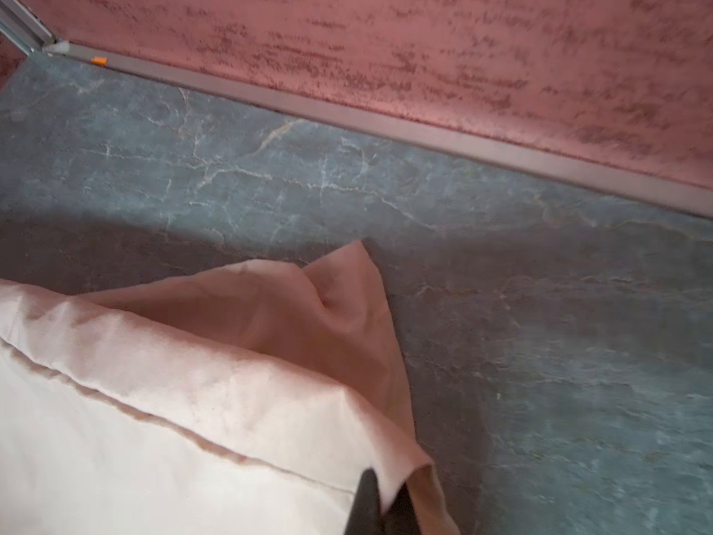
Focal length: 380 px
Q: I'd like the distance from the camera to the point at <250, 237>.
A: approx. 13 inches
Q: I want the one farther from the camera, the point at <358, 34> or the point at <663, 103>.
A: the point at <358, 34>
Q: What's the distance to the point at <348, 259> from the camera position?
A: approx. 11 inches
Q: Kindly provide the distance between the point at <348, 259> and the point at <556, 354>.
A: approx. 6 inches
Q: If I'm looking through this camera, how far away is the point at <560, 89>?
A: approx. 10 inches
Q: Tell me the distance from the camera to the point at <556, 354>.
A: approx. 9 inches
